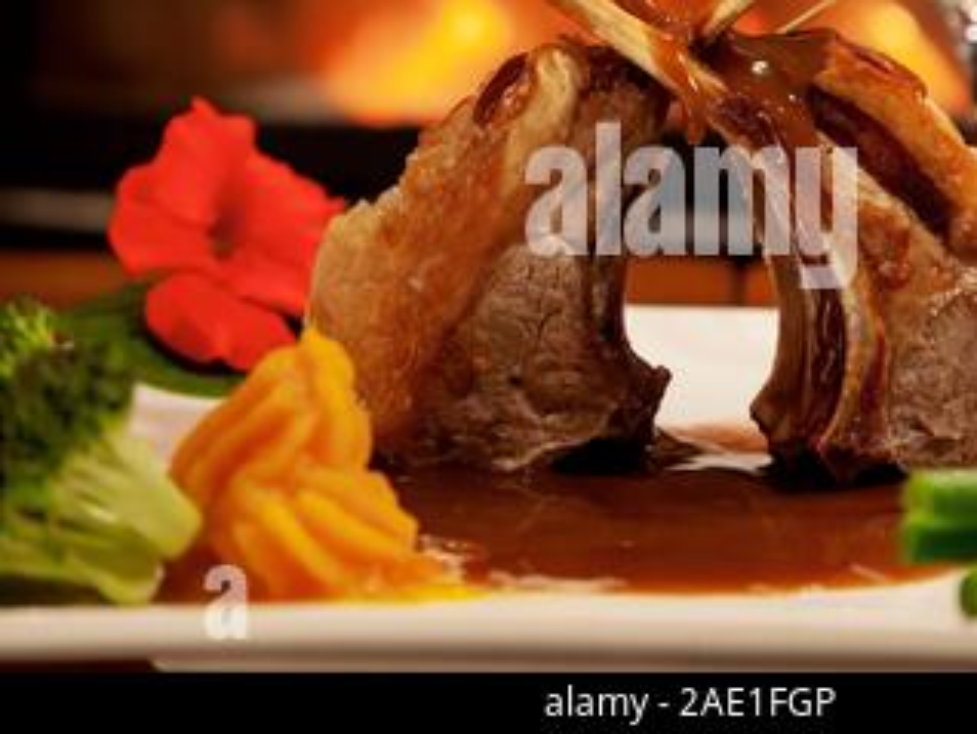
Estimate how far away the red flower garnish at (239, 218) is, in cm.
106.8
